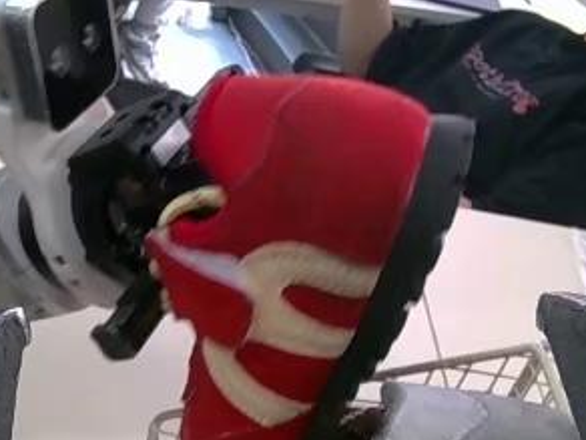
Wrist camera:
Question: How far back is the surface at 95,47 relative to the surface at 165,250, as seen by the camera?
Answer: That's about 5.2 centimeters.

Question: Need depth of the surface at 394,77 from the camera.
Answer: It's 115.7 centimeters away.

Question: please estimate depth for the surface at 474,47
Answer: Around 108.8 centimeters.

